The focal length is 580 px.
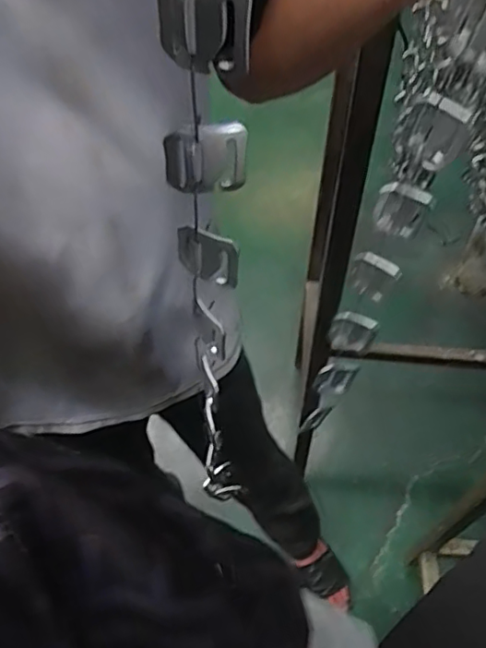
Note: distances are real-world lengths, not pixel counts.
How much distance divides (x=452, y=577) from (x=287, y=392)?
3.132 feet

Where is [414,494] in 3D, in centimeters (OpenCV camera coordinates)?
(43.1, 42.9, 141.4)

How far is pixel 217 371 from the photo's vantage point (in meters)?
0.735

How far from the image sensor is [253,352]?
1.636 meters

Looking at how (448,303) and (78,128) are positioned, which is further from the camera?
(448,303)

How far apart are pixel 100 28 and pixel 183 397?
413 mm

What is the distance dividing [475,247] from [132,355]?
143.0 centimetres

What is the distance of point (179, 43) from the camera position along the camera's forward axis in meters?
0.260

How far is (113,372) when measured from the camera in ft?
1.973

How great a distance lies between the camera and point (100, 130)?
17.94 inches

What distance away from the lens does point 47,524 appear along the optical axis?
0.501 feet

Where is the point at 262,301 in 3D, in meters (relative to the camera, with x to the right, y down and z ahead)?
(0.056, -0.062, 1.715)

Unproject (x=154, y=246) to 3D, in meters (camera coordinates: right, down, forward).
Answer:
(-0.081, -0.069, 0.537)

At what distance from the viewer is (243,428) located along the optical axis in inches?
32.98

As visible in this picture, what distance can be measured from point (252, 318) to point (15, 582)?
5.129 feet

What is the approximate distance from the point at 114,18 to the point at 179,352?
0.328m

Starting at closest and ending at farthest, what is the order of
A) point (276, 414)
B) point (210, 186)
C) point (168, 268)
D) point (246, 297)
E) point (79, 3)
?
point (210, 186)
point (79, 3)
point (168, 268)
point (276, 414)
point (246, 297)

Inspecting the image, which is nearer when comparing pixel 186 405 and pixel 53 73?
pixel 53 73

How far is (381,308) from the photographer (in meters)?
1.950

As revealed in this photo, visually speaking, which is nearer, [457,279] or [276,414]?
[276,414]

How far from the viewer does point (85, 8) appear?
1.314 ft

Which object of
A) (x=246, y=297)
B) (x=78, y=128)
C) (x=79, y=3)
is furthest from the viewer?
(x=246, y=297)

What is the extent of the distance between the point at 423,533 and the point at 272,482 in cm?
61.6
